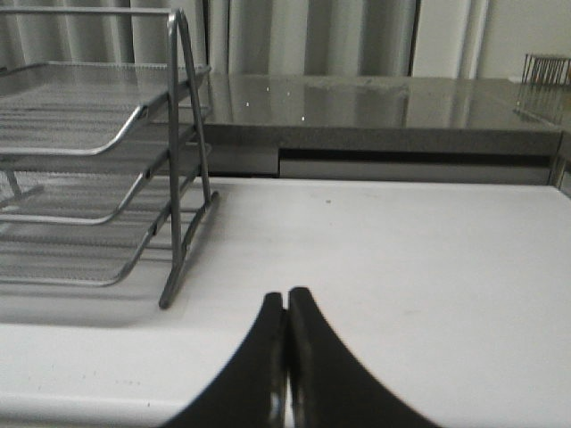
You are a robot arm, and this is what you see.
* **depth reading for the surface at (379, 401) (centimetres):** 6.5
* **Euclidean distance the surface at (486, 412) to the surface at (486, 279) (centimetres):** 19.0
* **farther of the surface at (486, 279) and the surface at (255, 406):** surface at (486, 279)
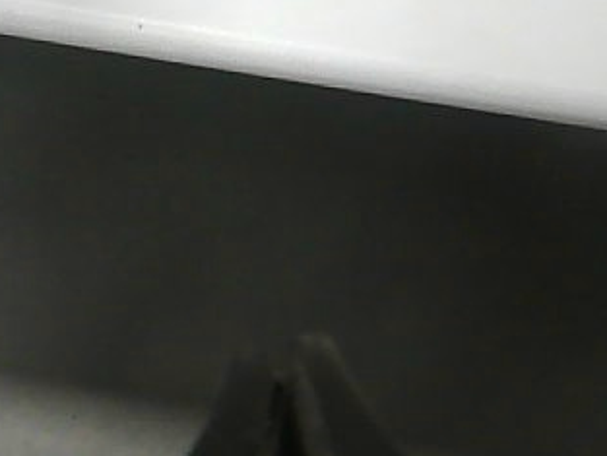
* **depth reading for the surface at (130, 334) (centimetres):** 108.8
* **Euclidean distance the surface at (179, 53) to the surface at (76, 169) (centimetres):** 77.1
* **farther of the surface at (76, 169) and the surface at (580, 115):** surface at (76, 169)
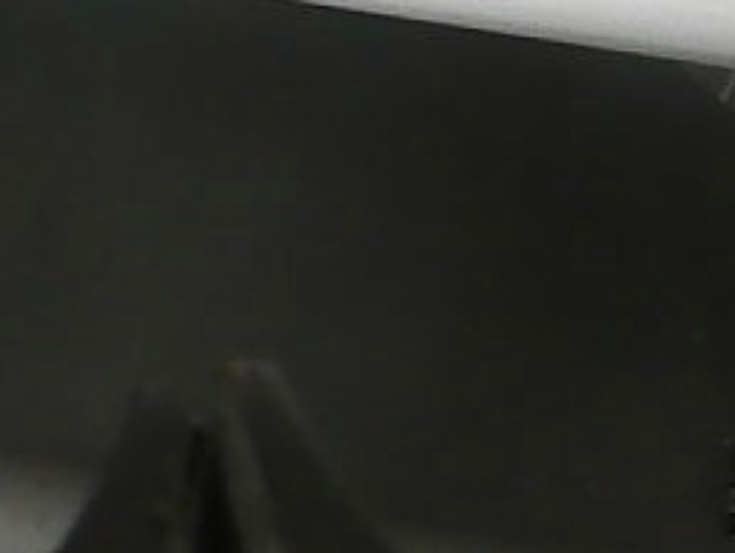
* **depth reading for the surface at (35, 275) (centimetres):** 109.0
* **Euclidean distance the surface at (488, 474) to the surface at (474, 209) (centimetres):** 20.3
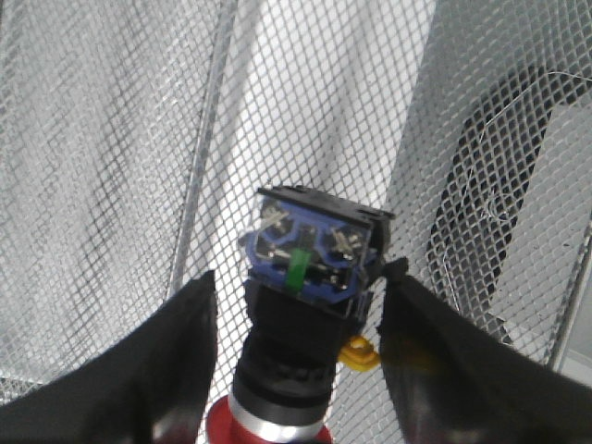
* **depth reading for the surface at (123, 335) (centimetres):** 24.8
* **Euclidean distance the surface at (123, 335) to the surface at (294, 30) (centimetres):** 18.6
